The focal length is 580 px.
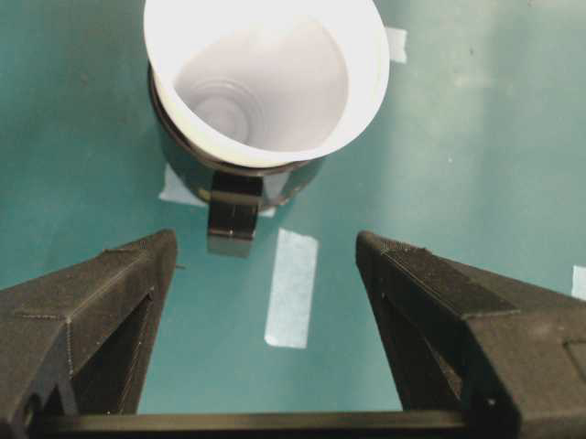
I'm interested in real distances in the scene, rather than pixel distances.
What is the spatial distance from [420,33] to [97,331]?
0.25m

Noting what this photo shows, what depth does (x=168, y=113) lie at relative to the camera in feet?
0.64

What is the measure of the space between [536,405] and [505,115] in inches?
9.56

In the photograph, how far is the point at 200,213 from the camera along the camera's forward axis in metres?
0.26

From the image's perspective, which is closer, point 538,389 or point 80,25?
point 538,389

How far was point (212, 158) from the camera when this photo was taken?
198mm

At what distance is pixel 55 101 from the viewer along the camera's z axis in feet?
0.87

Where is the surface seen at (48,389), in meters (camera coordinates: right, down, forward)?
(-0.032, 0.024, 0.079)

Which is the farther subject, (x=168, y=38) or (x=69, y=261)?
(x=69, y=261)

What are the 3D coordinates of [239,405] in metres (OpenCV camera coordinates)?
(-0.018, 0.079, 0.241)

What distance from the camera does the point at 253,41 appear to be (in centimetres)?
22.7

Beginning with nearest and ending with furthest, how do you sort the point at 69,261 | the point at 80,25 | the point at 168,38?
the point at 168,38
the point at 69,261
the point at 80,25

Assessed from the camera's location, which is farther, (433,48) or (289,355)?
(433,48)

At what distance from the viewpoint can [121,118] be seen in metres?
0.27

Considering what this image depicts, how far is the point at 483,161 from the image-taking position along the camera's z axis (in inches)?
11.05

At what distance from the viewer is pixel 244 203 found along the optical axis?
7.81 inches

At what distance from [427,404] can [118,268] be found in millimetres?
70

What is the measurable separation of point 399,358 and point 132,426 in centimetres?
7.6

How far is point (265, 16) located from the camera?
0.22 metres

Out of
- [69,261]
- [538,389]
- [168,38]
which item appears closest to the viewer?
[538,389]

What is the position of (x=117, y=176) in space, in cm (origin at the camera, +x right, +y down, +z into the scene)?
(-7.3, -1.7, 25.9)

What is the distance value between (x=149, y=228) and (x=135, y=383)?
0.13m

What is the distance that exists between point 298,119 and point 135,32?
0.335ft
